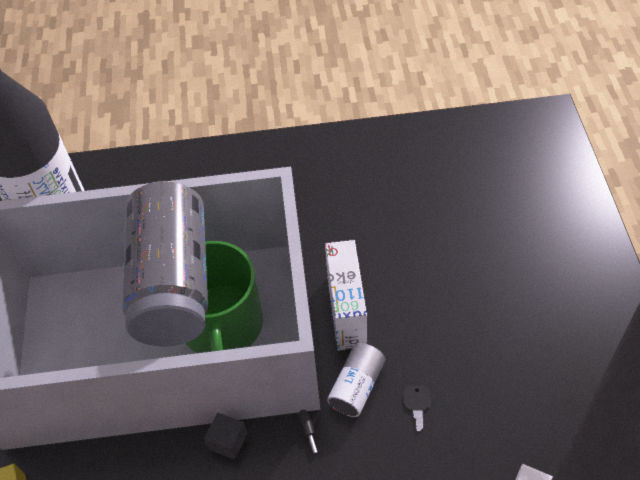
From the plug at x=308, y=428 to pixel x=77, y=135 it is 167 cm.
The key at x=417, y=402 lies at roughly 77 cm from the camera.
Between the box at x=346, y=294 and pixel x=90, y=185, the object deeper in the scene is pixel x=90, y=185.
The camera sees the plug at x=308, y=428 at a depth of 76 cm.
